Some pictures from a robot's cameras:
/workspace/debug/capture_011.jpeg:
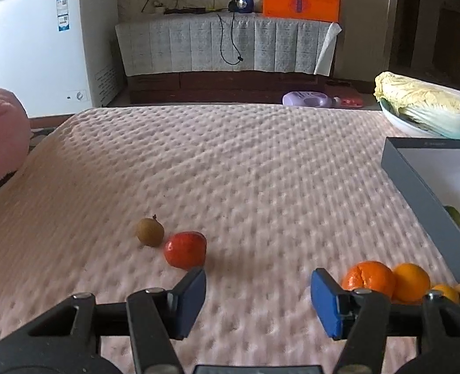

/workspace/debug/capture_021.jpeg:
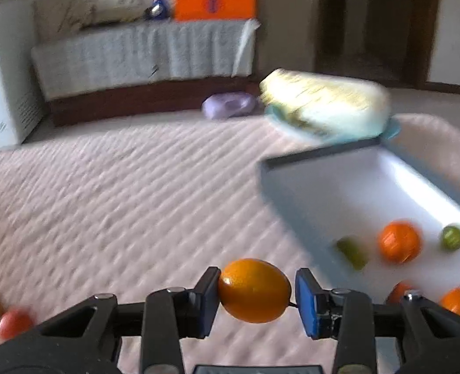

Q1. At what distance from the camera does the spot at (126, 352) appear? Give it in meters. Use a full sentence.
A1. The range from the camera to the spot at (126, 352) is 0.207 m.

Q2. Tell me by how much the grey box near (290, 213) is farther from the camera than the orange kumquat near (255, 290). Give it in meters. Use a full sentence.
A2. Compared with the orange kumquat near (255, 290), the grey box near (290, 213) is farther from the lens by 0.160 m.

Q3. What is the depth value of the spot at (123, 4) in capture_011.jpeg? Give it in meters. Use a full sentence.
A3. From where the picture was taken, the spot at (123, 4) in capture_011.jpeg is about 1.884 m away.

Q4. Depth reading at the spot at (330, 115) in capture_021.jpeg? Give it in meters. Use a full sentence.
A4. Measured from the camera, the spot at (330, 115) in capture_021.jpeg is 0.441 m away.

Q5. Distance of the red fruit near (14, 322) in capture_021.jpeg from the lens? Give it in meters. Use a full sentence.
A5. By my estimate, the red fruit near (14, 322) in capture_021.jpeg is 0.192 m from the camera.

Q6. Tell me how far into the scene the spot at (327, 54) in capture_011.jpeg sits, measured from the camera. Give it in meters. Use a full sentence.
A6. Along the camera's viewing axis, the spot at (327, 54) in capture_011.jpeg is 1.612 m out.

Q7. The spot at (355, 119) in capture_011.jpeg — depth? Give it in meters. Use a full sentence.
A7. Measured from the camera, the spot at (355, 119) in capture_011.jpeg is 0.520 m away.

